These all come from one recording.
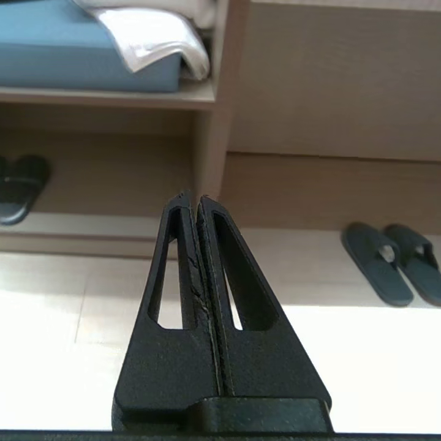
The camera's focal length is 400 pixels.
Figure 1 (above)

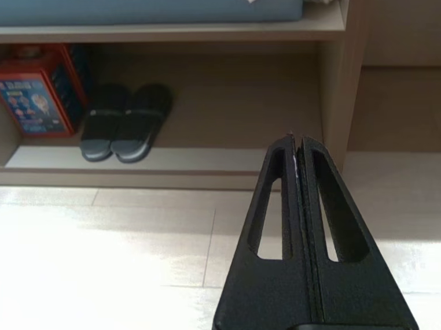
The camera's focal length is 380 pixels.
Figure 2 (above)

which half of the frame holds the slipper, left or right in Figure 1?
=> right
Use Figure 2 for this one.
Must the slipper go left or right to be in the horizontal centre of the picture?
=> right
